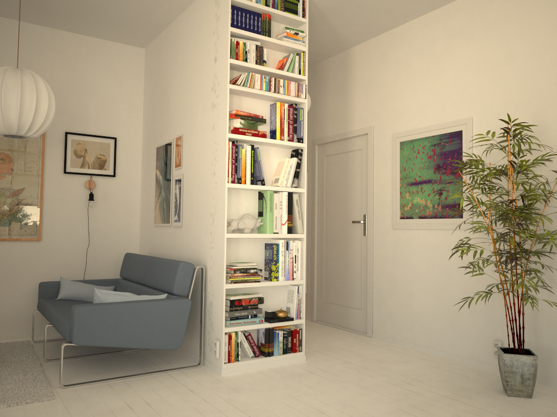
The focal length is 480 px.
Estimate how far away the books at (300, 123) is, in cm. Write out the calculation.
Edges: (300, 107), (300, 142)
Actual size ~ 28.4 cm
Size in pixels = 142 - 107 = 35 px
Distance = focal length * actual size / size in pixels = 480 * 28.4 / 35 = 389.5 cm
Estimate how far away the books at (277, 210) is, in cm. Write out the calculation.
Edges: (278, 192), (277, 233)
Actual size ~ 31.9 cm
Size in pixels = sqrt((278 - 277)**2 + (233 - 192)**2) = 41 px
Distance = focal length * actual size / size in pixels = 480 * 31.9 / 41 = 373.5 cm
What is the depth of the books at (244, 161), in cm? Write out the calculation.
Edges: (244, 144), (243, 184)
Actual size ~ 29.9 cm
Size in pixels = sqrt((244 - 243)**2 + (184 - 144)**2) = 40 px
Distance = focal length * actual size / size in pixels = 480 * 29.9 / 40 = 358.8 cm
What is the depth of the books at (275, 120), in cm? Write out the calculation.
Edges: (275, 102), (274, 139)
Actual size ~ 29.1 cm
Size in pixels = sqrt((275 - 274)**2 + (139 - 102)**2) = 37 px
Distance = focal length * actual size / size in pixels = 480 * 29.1 / 37 = 377.5 cm
